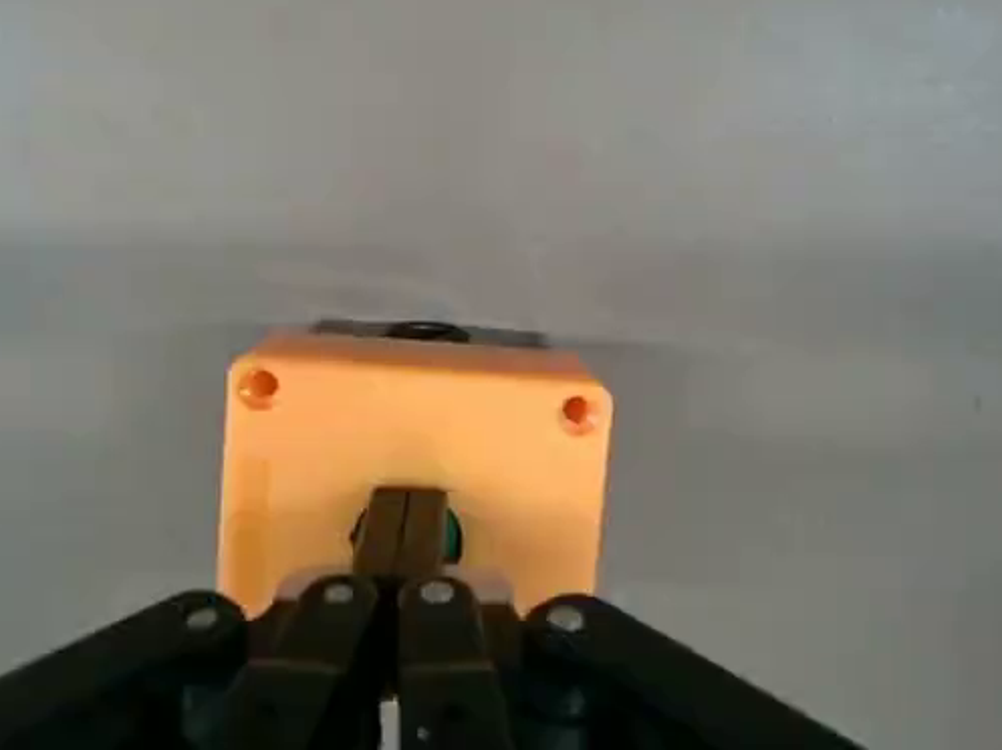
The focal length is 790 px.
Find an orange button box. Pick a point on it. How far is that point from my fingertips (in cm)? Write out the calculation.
Where the fingertips would meet: at (411, 531), depth ≈ 15.6 cm
Orange button box: at (418, 458), depth ≈ 16.6 cm
Forward = object depth − fingertip depth = 16.6 − 15.6 = 1.0 cm
Right of the fingertips ≈ 0.1 cm
Down from the fingertips ≈ -1.2 cm
Total distance = √(forward² + right² + down²) = √(1.0² + 0.1² + (-1.2)²) = 1.6 cm
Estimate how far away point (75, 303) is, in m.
0.23
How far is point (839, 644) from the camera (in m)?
0.23
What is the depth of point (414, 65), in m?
0.22
